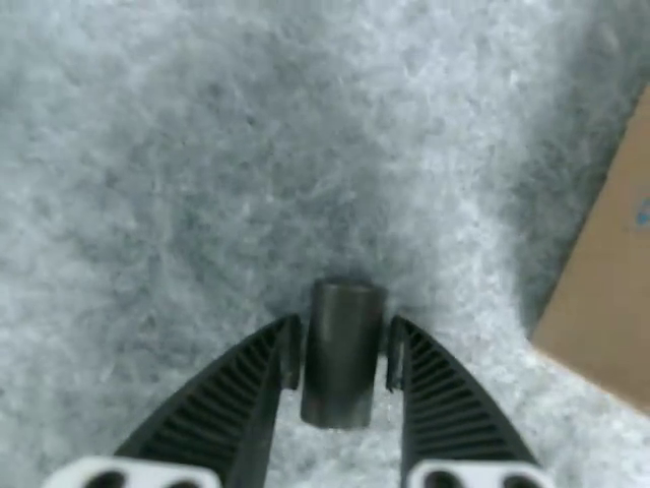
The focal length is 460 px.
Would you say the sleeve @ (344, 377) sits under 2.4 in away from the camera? no
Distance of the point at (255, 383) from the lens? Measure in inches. 3.9 in, roughly.
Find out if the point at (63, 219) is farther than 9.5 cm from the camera yes
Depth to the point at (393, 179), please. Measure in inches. Its depth is about 4.8 in.
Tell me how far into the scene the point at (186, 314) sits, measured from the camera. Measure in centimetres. Looks like 12.2 cm.
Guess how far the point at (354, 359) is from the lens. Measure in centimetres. Roughly 10.8 cm.
